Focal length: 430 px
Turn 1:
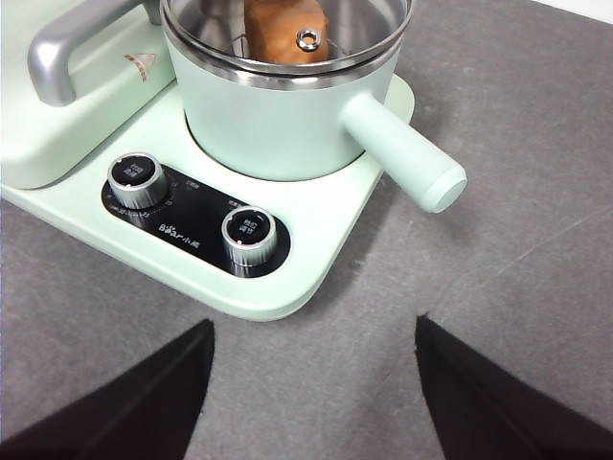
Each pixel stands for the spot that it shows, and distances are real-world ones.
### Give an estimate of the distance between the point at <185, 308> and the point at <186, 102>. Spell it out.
fourteen centimetres

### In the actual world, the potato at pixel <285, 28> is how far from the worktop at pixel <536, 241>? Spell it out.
twenty-six centimetres

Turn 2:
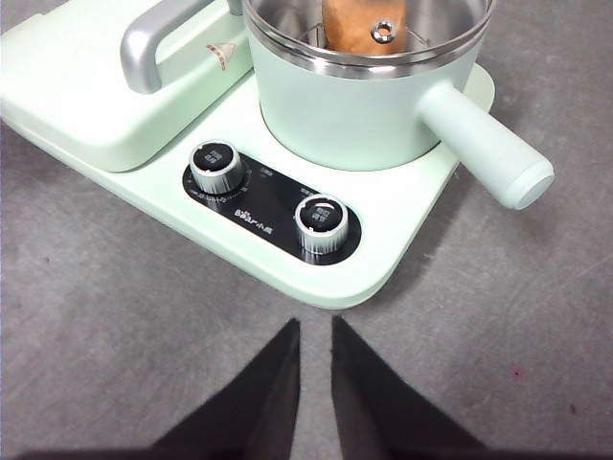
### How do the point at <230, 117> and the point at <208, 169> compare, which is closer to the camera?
the point at <208, 169>

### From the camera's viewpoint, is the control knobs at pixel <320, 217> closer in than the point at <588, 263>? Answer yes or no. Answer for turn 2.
yes

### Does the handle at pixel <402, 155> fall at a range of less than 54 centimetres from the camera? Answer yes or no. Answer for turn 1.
yes

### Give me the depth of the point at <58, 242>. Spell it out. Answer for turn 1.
thirty-three centimetres

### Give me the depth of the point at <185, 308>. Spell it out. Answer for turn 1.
thirty-one centimetres

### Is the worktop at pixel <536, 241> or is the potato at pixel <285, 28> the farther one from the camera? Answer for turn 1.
the worktop

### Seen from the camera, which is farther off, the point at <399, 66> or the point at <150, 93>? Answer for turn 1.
the point at <399, 66>

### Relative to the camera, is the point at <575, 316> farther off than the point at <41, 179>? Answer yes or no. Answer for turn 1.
yes

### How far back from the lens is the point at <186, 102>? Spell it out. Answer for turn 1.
thirty centimetres

